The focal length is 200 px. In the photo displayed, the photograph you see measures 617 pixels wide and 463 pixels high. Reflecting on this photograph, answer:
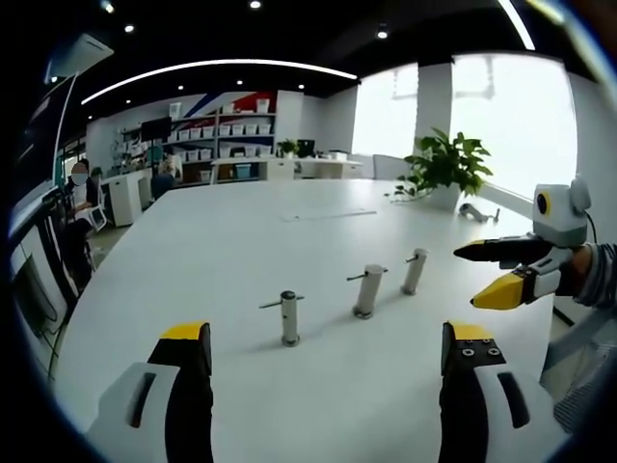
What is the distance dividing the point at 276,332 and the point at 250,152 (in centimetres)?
518.3

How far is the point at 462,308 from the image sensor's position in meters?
0.231

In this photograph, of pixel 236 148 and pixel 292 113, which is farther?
pixel 292 113

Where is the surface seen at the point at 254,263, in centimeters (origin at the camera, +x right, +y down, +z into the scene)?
(-10.6, 4.3, 30.8)

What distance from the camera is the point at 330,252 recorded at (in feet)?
1.193

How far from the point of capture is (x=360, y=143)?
13.476 feet

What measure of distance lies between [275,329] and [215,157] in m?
5.252

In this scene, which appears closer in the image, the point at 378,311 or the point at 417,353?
the point at 417,353

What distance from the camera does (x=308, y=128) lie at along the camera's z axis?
203.47 inches

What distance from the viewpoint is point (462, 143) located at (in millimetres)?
646

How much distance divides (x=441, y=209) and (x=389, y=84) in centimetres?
367.2

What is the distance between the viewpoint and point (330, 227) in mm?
475

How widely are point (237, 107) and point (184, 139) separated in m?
1.602

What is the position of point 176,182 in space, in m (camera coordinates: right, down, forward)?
(-2.929, -1.085, 3.292)

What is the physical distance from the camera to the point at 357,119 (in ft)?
13.290

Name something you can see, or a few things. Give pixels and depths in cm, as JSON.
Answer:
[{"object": "pins", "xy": [366, 292], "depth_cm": 20.9}]

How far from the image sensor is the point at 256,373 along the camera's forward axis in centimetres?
14.5

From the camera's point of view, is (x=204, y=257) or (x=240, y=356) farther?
(x=204, y=257)
